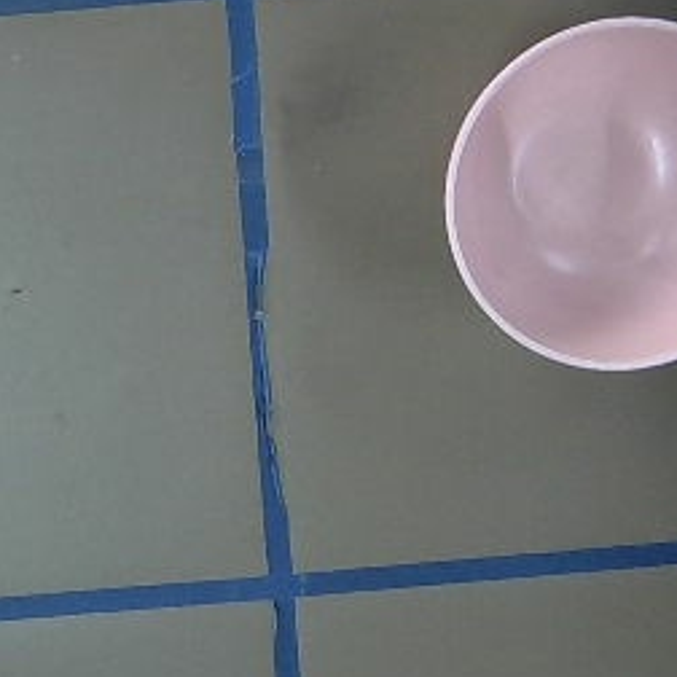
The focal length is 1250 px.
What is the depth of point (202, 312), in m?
0.478
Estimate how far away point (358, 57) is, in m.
0.463
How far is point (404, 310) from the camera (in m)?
0.481
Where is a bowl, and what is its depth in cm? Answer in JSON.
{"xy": [627, 173], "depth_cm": 46.5}
